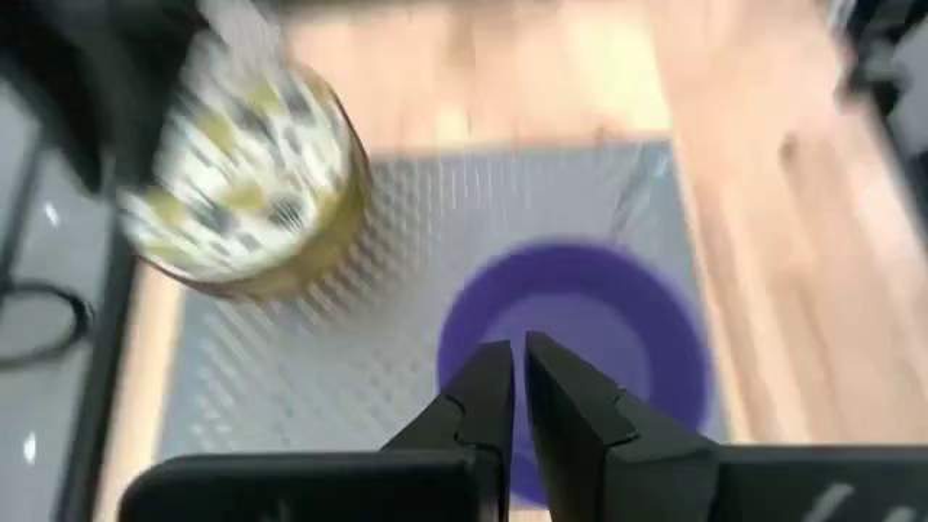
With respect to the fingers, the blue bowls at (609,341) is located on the right.
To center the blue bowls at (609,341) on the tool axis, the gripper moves 0.06m to the right and 0.06m down.
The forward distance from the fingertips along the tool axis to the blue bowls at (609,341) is 0.11m.
